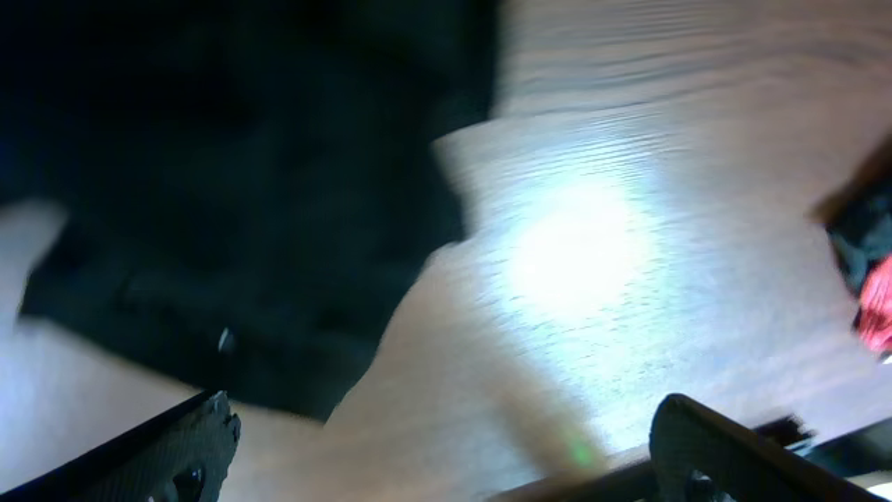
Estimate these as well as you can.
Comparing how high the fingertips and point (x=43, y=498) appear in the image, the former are higher.
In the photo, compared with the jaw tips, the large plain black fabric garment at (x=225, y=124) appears higher.
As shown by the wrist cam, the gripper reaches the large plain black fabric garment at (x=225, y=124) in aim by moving up.
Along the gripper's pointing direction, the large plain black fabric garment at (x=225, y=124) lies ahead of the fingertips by 9.5 cm.
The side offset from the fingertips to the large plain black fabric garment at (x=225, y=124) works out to 7.9 cm to the left.
